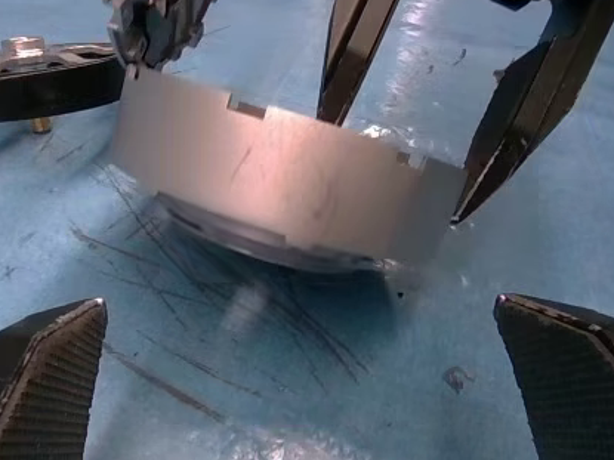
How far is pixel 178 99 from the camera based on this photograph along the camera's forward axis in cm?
13.1

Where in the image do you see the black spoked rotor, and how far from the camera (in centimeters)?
[3,74], 18.4 centimeters

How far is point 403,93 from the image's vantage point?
0.30 meters

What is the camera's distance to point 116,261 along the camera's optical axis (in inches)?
6.98

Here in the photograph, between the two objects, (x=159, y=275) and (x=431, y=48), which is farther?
(x=431, y=48)

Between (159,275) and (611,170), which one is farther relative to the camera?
(611,170)

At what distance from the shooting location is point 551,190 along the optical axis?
0.24 m

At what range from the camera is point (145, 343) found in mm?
155

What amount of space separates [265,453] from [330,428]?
0.058ft

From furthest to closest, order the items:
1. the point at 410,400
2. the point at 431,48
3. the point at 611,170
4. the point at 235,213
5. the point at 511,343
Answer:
the point at 431,48 → the point at 611,170 → the point at 410,400 → the point at 235,213 → the point at 511,343

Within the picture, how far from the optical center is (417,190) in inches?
5.30

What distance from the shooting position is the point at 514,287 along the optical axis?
0.19m

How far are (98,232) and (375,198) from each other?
10.0 centimetres

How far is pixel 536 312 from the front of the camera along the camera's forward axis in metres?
0.10

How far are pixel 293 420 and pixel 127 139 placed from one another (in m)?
0.08

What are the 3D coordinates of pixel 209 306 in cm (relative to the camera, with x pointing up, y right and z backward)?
(-2.2, -2.8, -16.8)

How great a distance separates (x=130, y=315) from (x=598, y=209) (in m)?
0.18

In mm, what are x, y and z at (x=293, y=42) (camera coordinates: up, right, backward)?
(104, -8, -330)
